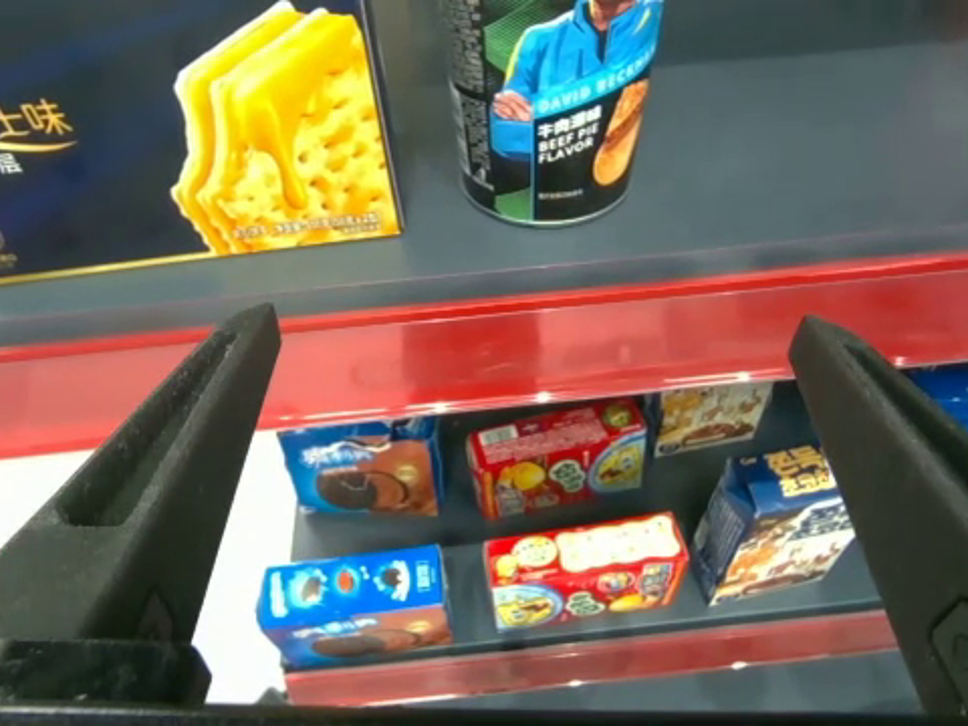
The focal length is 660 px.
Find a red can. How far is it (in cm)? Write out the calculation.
Position in the image: (559, 456)
Edge pixels: (474, 476), (646, 439)
Span in the image = sqrt((646 - 474)**2 + (476 - 439)**2) = 176 px
Real span ~ 16.1 cm
Distance from the camera = focal length * real span / span in the image = 660 * 16.1 / 176 = 60.4 cm
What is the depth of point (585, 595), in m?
0.548
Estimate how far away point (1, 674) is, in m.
0.061
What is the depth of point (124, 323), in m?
0.255
